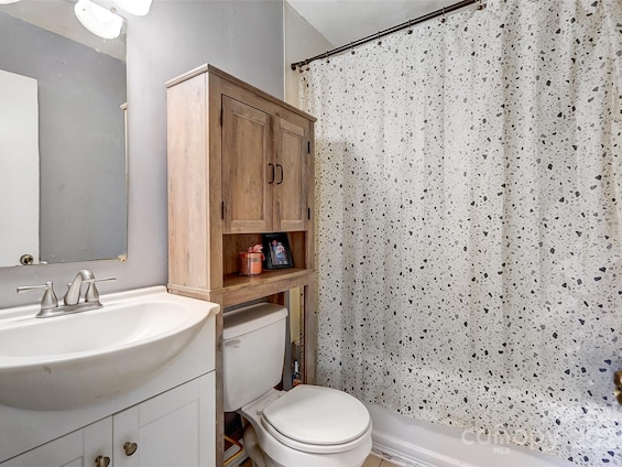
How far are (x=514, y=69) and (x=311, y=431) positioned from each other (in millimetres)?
1724

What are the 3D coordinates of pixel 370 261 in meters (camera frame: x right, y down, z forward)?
(0.33, 0.16, 1.70)

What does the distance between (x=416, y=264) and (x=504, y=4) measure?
4.02 feet

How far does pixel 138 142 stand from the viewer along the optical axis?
1.17 m

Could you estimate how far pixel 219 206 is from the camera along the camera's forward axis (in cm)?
113

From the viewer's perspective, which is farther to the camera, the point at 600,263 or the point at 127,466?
the point at 600,263

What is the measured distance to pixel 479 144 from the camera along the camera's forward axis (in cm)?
142

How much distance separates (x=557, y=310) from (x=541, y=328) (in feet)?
0.34

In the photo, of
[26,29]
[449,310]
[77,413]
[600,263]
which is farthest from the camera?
[449,310]

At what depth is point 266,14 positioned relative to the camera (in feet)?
5.80

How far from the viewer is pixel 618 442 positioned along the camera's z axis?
1.19m

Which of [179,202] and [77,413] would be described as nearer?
[77,413]

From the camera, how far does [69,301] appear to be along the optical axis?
0.92 meters

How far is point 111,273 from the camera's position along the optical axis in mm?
1088

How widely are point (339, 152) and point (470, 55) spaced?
761mm

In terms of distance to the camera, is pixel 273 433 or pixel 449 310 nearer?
pixel 273 433

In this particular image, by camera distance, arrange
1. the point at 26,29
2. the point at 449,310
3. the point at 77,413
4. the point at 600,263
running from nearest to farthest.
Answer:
1. the point at 77,413
2. the point at 26,29
3. the point at 600,263
4. the point at 449,310

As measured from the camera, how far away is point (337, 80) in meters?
1.78

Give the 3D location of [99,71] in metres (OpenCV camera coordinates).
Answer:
(-0.76, -0.58, 1.07)

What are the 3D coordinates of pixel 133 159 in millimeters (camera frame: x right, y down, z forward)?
(-687, -287, 1154)

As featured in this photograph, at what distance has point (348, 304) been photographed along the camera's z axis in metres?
1.78

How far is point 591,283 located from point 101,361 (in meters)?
1.68

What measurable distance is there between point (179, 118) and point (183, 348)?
0.85 metres
